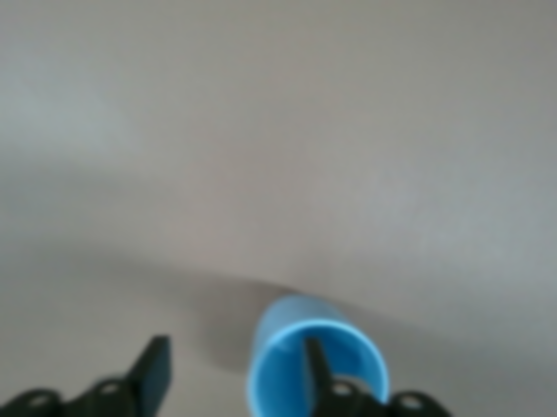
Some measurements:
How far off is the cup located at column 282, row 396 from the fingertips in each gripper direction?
Right by 2.6cm, down by 4.6cm and forward by 5.8cm.
